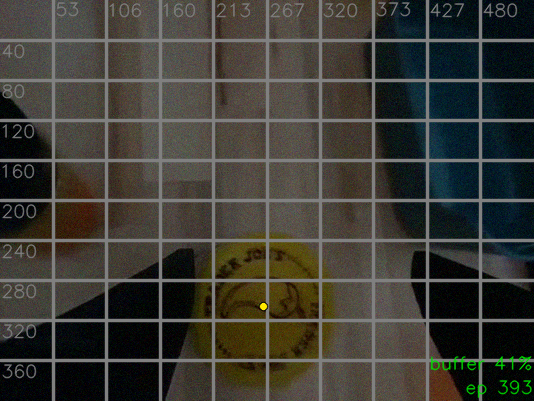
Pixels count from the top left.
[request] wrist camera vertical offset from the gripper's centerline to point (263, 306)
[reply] 0.5 inches down.
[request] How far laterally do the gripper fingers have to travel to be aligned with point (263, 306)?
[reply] 0.6 inches to the left.
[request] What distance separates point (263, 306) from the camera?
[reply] Approximately 4.4 inches.
